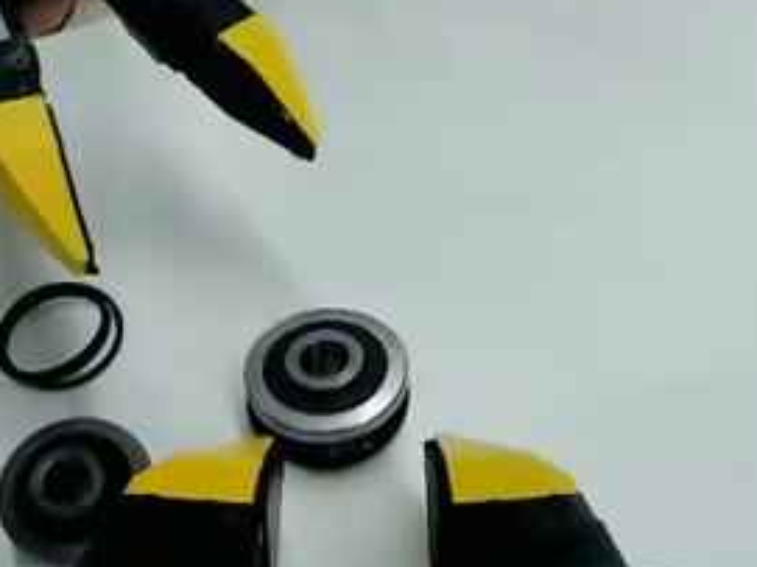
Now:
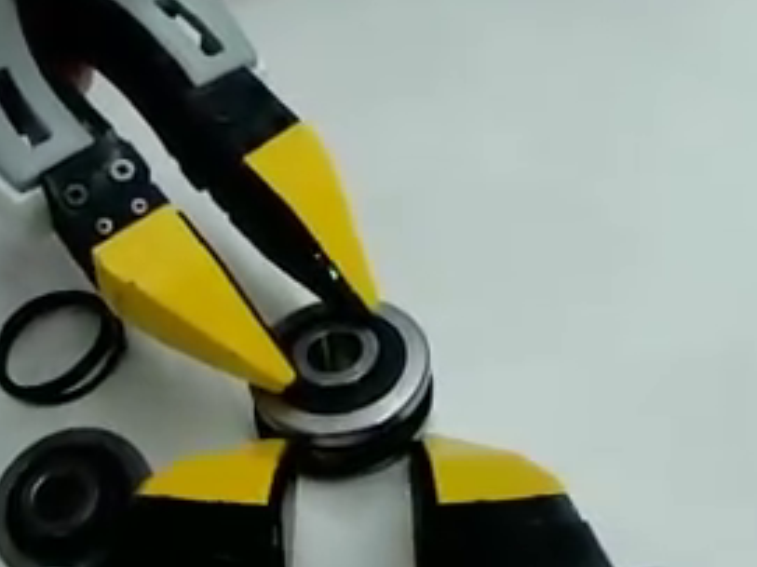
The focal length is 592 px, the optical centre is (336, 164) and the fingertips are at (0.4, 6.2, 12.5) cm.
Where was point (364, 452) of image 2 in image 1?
[347, 453]
